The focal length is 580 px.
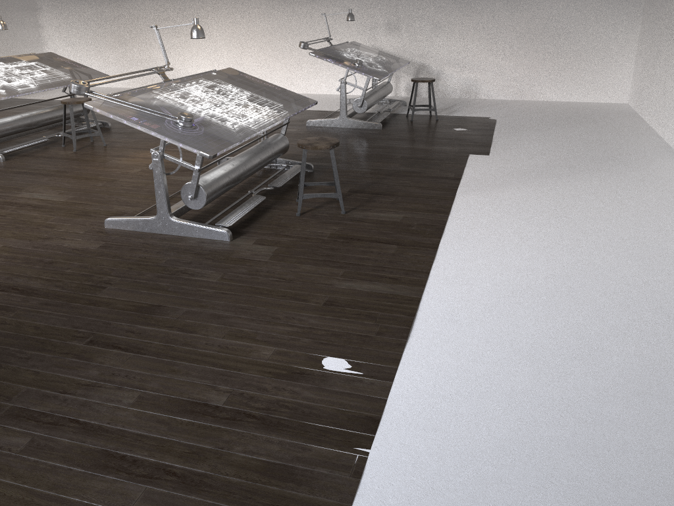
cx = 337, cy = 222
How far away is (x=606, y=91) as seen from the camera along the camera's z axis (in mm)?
8691

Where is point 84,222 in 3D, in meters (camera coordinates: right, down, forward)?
(-1.84, 0.00, 4.26)

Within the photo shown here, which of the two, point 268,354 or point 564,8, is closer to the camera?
point 268,354

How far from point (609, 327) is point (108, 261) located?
286 cm

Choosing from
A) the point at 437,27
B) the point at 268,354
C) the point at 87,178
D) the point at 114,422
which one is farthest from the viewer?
the point at 437,27

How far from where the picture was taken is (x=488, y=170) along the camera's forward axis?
17.7 feet

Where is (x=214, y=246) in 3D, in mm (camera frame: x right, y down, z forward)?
(-799, 154, 3814)

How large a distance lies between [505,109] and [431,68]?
1.54 metres

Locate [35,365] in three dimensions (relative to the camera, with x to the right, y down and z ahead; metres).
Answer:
(-1.33, 0.63, 2.58)

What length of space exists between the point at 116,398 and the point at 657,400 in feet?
7.09

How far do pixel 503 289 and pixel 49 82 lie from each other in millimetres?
5714

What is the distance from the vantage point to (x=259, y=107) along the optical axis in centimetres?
467

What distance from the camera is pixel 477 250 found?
370 cm

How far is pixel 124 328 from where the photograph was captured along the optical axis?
9.39 ft

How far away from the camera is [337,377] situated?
2469mm

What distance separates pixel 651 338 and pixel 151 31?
32.6 ft

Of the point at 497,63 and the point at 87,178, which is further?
the point at 497,63

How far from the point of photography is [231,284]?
330 cm

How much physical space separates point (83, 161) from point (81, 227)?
201cm

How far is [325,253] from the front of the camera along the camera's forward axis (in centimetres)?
367

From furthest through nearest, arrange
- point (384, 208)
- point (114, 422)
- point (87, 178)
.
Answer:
point (87, 178) → point (384, 208) → point (114, 422)

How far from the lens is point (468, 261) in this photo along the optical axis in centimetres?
355
